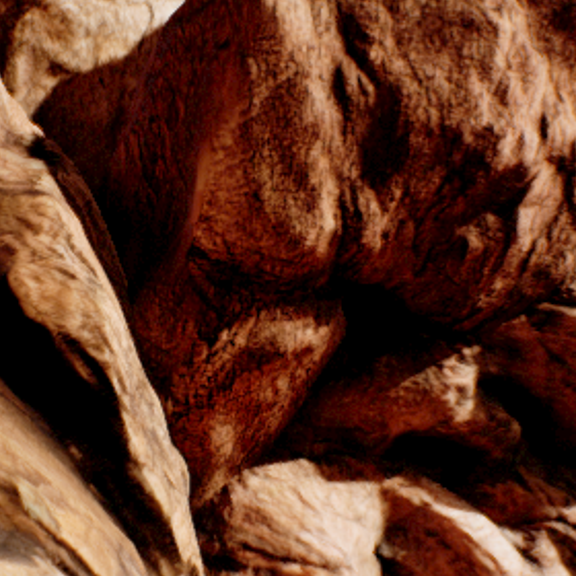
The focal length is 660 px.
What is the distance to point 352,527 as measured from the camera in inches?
452

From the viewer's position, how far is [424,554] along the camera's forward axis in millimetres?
11673

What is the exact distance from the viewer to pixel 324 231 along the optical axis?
10.9 meters

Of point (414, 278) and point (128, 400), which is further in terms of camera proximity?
point (414, 278)

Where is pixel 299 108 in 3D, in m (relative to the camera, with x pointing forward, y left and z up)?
(11.01, -0.13, 2.95)

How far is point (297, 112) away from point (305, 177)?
1.09 m

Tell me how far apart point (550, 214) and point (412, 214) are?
2.68 metres

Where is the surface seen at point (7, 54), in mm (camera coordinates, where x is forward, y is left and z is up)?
(18943, 8414, 6958)

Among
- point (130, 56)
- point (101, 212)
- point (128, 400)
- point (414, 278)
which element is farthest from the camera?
point (130, 56)

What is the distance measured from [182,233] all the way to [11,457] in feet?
20.3

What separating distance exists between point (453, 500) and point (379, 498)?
1.26 metres

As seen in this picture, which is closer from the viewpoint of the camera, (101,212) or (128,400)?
(128,400)

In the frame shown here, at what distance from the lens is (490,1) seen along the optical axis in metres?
11.8

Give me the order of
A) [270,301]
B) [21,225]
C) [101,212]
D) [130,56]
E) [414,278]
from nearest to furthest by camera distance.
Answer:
[21,225] < [270,301] < [414,278] < [101,212] < [130,56]

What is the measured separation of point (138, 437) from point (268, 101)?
18.9ft

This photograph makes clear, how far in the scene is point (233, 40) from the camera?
11.2 m

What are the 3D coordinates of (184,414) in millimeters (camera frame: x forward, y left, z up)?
(11545, 1893, -2263)

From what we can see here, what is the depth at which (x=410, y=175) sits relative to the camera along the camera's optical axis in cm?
1118

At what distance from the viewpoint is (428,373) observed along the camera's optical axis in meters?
12.6

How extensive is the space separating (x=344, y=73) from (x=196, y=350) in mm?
5309

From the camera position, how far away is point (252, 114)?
10.9 metres

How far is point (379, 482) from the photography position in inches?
484

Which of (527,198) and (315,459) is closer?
(527,198)
